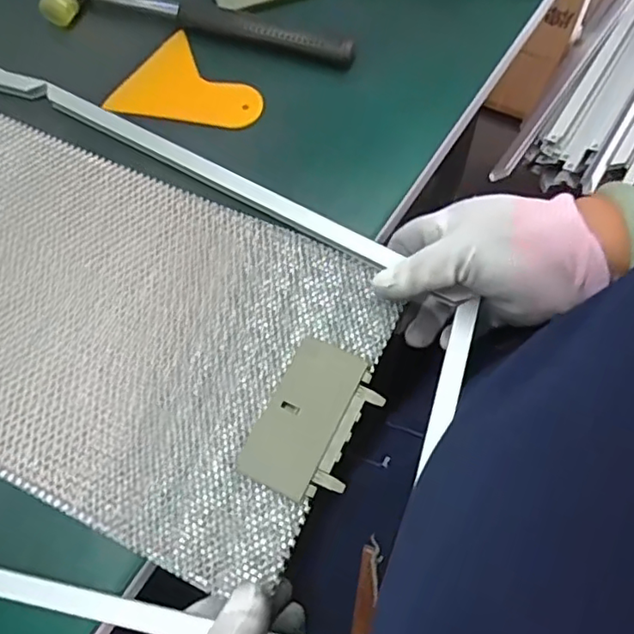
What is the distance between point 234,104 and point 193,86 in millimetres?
34

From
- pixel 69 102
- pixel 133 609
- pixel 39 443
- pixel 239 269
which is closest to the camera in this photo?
pixel 133 609

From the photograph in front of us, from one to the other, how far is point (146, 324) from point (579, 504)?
0.864ft

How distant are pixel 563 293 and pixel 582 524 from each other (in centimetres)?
16.6

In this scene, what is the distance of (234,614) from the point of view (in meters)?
0.28

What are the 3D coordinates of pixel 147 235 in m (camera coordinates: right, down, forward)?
(-0.109, -0.052, 0.384)

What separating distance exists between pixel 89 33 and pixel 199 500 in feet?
1.23

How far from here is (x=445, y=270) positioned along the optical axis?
32.5 centimetres

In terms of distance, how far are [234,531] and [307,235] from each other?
17.8 cm

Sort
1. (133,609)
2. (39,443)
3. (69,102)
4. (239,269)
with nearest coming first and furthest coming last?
(133,609) → (39,443) → (239,269) → (69,102)

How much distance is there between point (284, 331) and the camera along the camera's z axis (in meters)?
0.36

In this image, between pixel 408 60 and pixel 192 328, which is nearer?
pixel 192 328

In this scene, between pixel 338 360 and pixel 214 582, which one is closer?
pixel 214 582

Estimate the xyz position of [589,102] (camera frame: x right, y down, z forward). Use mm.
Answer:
(259, -203, 568)

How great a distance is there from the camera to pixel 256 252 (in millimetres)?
375

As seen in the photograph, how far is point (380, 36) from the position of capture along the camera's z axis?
44.6cm

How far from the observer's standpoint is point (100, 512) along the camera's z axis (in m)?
0.32

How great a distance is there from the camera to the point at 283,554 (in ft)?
1.01

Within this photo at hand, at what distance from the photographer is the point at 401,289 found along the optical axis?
33.7 cm

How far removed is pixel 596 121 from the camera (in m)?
0.56

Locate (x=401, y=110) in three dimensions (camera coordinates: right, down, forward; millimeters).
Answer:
(63, -155, 448)

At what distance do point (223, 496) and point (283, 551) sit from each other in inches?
1.71

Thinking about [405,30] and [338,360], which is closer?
[338,360]
